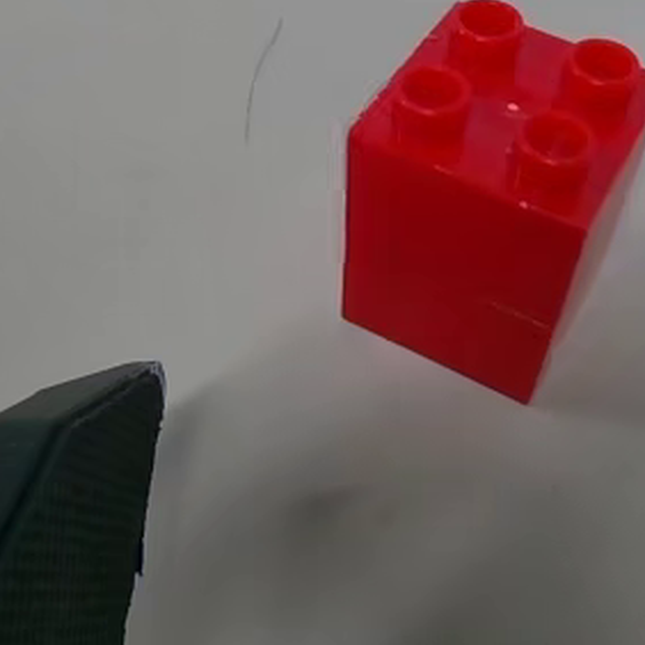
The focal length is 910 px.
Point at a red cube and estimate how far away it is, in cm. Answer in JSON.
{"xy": [495, 156], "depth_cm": 10.1}
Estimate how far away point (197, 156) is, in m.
0.145
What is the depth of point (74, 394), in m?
0.083
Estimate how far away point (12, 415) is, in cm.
7.7
